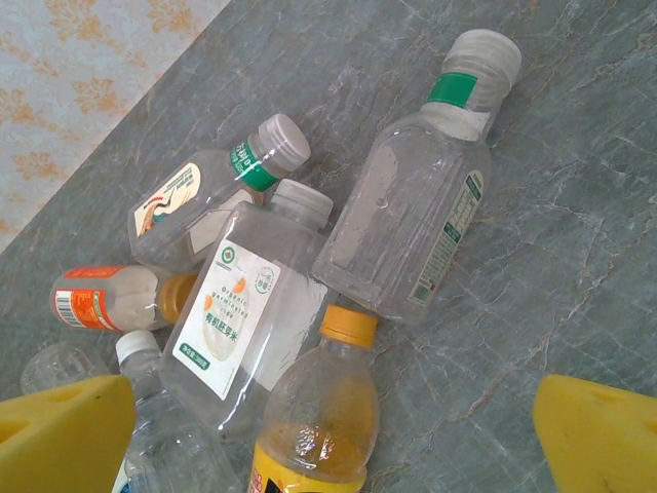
Sorting the image centre and the small bottle seen at 216,185 by x ascending, which comes first, the centre or the object? the object
If I tell a helper to swap the square bottle seen at 422,205 with the white-label bottle seen at 246,308, in which direction would they carry the square bottle seen at 422,205 across the image, right or left? left
A tight bounding box around the white-label bottle seen at 246,308 must grow to also include the square bottle seen at 422,205. Which side edge has to be pushed outward, the left or right one? right
Suppose the small bottle seen at 216,185 and a cup placed at the exact middle of the image trade positions. Which way does the small bottle seen at 216,185 travel, left or right? right
